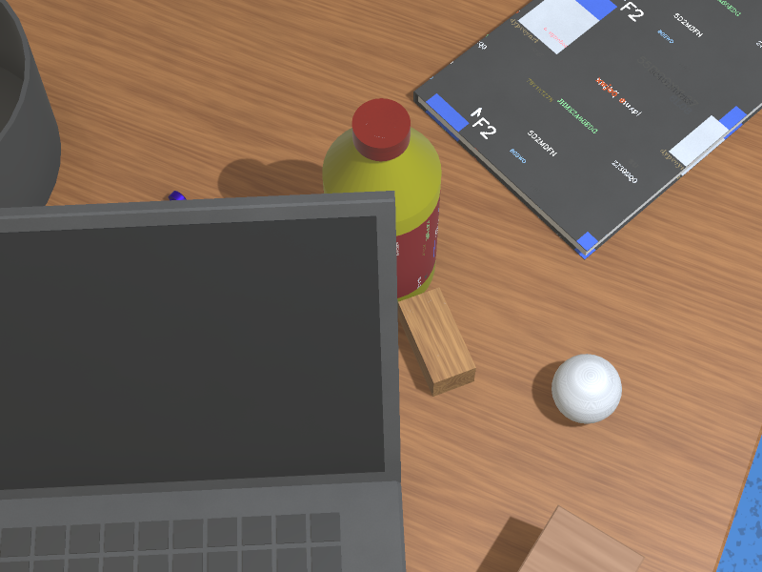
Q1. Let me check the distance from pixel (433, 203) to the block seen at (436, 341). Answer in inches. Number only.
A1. 3.7

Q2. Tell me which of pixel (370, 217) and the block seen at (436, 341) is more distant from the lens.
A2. block seen at (436, 341)

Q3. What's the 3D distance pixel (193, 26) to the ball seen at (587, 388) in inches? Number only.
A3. 14.5

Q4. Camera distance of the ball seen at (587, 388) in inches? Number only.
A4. 30.3

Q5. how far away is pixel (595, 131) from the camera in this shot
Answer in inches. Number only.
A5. 34.4

